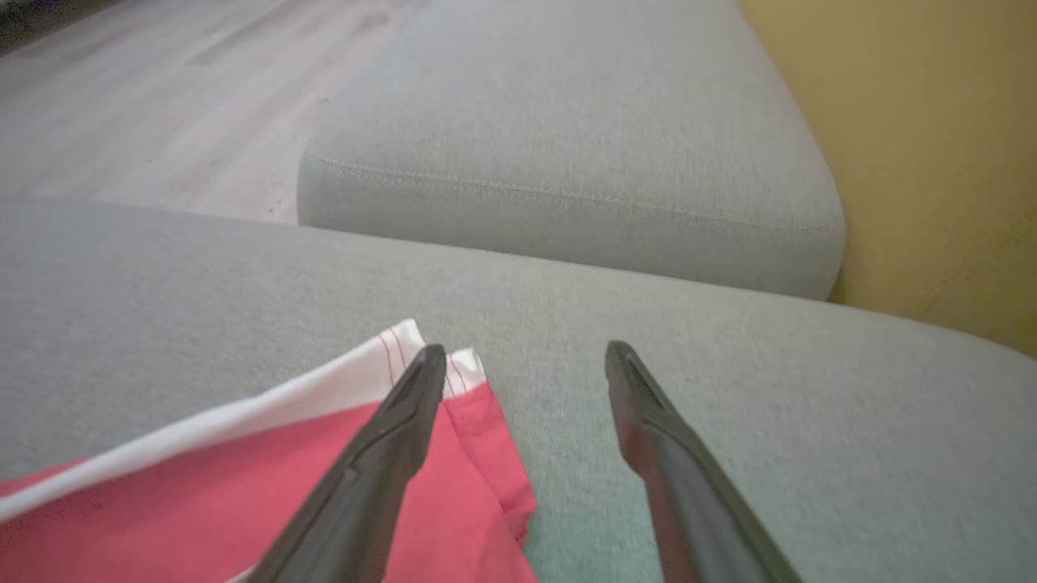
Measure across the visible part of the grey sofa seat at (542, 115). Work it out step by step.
Real span ≈ 49.5 cm
Opposite edges: (348, 88), (822, 156)
Apparent span = √((822 − 348)² + (156 − 88)²) = 479 px
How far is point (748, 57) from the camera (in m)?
0.49
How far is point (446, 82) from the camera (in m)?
0.41
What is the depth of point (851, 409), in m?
0.19
